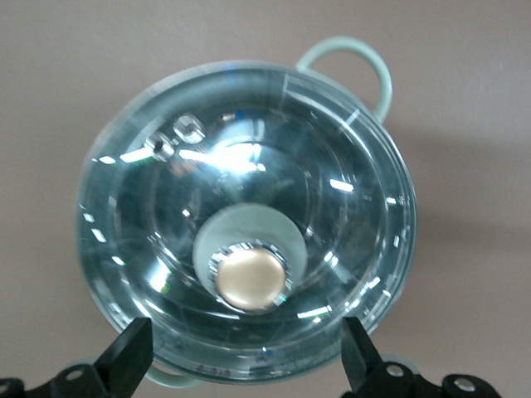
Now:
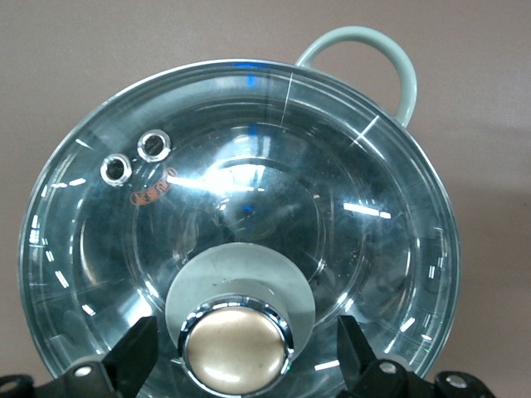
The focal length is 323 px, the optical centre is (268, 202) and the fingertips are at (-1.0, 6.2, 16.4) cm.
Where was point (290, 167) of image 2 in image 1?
[287, 148]
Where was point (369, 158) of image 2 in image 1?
[352, 144]
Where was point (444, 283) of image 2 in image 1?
[403, 250]
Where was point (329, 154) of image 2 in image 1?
[320, 139]
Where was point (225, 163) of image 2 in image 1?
[236, 142]
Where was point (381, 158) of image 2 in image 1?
[361, 145]
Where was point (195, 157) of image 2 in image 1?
[213, 136]
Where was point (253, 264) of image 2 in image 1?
[262, 220]
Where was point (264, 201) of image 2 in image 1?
[268, 175]
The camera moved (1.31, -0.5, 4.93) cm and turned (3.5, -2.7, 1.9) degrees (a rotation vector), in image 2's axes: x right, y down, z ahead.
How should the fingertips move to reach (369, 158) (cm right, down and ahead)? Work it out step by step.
In image 1: (352, 144)
Lens distortion: small
With the camera's turn undone = (352, 144) rotated by (-3.5, 2.7, -1.9) degrees = (366, 161)
Disparity in x = 366 - 369 = -3 px, too small to triangulate
Depth by eye ≈ 17.5 cm
Right of the camera = (x - centre x) × depth / focal length = (369 - 268) × 17.5 / 323 = 5.5 cm
Down from the camera = (y - centre y) × depth / focal length = (158 - 202) × 17.5 / 323 = -2.4 cm
From the fingertips = (right, down, depth) - fingertips = (5.5, -2.4, 17.5) - (-1.0, 6.2, 16.4) = (6.5, -8.6, 1.1) cm
Between the fingers? no
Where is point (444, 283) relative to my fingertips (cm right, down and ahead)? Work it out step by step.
In image 1: (403, 250)
Lens distortion: small
With the camera's turn undone = (403, 250) rotated by (-3.5, 2.7, -1.9) degrees = (425, 267)
Disparity in x = 425 - 444 = -19 px
Pixels from centre = 425 - 268 = 157 px
Depth = (focal length × move right - pixels from centre × move ahead) / disparity = (323 × 1.31 - 157 × 4.93) / (-19) = (423.13 - 774.01) / (-19) = -350.88 / (-19) = 18.5 cm
Right of the camera = (x - centre x) × depth / focal length = (444 - 268) × 18.5 / 323 = 10.1 cm
Down from the camera = (y - centre y) × depth / focal length = (283 - 202) × 18.5 / 323 = 4.6 cm
From the fingertips = (right, down, depth) - fingertips = (10.1, 4.6, 18.5) - (-1.0, 6.2, 16.4) = (11.1, -1.6, 2.1) cm
Between the fingers? no
